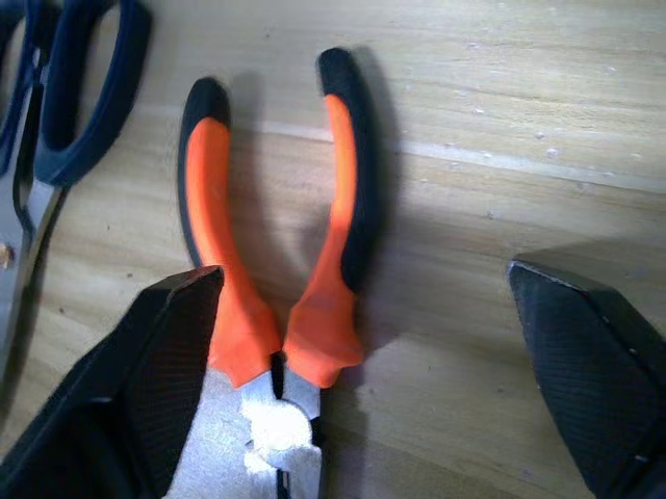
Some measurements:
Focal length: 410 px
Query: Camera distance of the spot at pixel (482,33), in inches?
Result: 4.4 in
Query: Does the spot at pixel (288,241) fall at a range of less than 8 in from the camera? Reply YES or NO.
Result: YES
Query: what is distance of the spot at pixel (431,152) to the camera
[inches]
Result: 4.5 in
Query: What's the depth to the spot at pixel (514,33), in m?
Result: 0.109 m
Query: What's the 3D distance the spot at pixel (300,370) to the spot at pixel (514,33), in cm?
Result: 10.6 cm
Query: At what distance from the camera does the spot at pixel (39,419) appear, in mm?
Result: 55 mm
